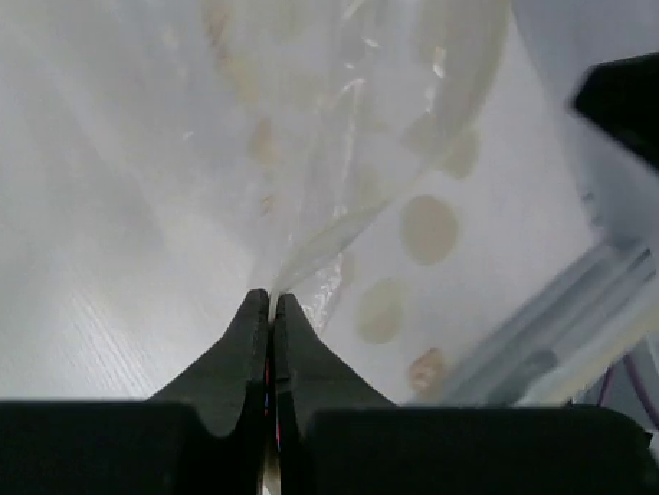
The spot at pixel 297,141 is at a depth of 0.446 m.
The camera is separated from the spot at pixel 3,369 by 0.330 m.
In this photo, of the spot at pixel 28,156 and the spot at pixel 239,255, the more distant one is the spot at pixel 239,255.
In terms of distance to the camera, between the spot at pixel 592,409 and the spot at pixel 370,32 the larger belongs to the spot at pixel 370,32.
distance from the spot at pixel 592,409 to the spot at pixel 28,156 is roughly 0.373 m
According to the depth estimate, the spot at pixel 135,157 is 0.375 m from the camera.
